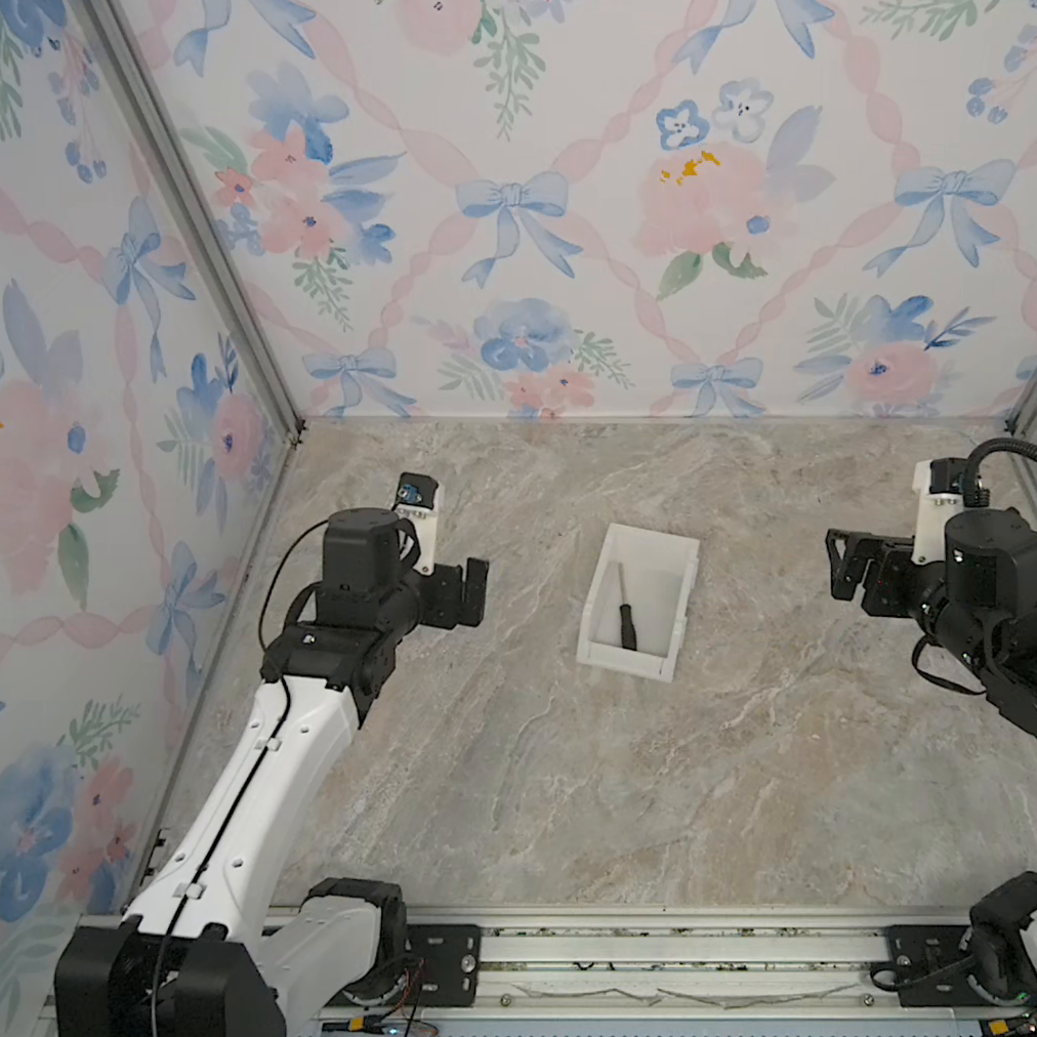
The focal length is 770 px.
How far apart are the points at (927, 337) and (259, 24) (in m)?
0.945
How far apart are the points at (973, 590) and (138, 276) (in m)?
0.928
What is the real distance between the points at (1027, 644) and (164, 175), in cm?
102.2
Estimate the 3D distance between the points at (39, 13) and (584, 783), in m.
0.952
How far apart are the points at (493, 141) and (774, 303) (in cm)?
44.0
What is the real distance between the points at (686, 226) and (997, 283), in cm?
44.2
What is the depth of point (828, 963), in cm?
77.2
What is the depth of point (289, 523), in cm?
110.4
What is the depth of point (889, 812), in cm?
85.4
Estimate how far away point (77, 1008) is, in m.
0.389
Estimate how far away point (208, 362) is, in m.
1.036
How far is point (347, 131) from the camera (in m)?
0.906
